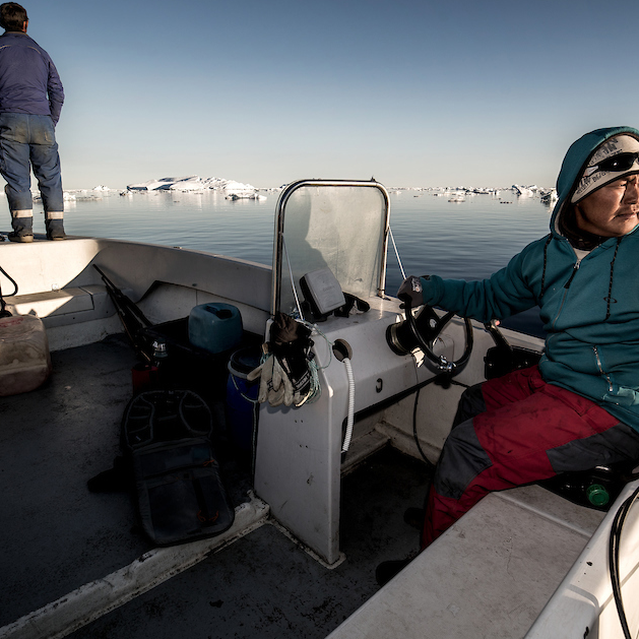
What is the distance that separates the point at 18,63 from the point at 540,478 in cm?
536

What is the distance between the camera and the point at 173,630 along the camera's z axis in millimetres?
1647

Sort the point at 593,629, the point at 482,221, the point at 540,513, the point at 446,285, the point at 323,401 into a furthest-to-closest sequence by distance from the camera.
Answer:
the point at 482,221 > the point at 446,285 > the point at 323,401 > the point at 540,513 > the point at 593,629

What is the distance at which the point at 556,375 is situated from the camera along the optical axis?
65.4 inches

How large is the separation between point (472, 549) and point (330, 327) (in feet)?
3.38

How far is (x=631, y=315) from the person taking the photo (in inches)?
57.9

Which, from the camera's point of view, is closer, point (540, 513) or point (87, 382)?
point (540, 513)

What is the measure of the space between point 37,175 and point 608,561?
18.1 ft

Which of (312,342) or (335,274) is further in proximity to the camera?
(335,274)

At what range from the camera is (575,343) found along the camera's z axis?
1622 millimetres

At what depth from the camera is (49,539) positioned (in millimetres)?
2026

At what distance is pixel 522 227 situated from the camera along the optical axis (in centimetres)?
1975

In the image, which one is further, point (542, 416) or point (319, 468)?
point (319, 468)

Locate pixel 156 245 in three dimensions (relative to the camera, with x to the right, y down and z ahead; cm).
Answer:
(-166, -76, 452)

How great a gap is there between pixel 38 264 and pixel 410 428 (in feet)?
13.2

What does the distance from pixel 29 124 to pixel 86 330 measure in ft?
6.86

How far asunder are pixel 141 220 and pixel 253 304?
73.5ft

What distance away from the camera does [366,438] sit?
2893 millimetres

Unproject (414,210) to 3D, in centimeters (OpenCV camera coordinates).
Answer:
(723, -818, 3261)

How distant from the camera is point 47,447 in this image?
2725mm

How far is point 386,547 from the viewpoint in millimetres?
2094

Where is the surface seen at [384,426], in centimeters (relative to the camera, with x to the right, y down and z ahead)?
(44, 72, 295)

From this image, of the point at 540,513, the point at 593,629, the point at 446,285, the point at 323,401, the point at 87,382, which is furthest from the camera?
the point at 87,382
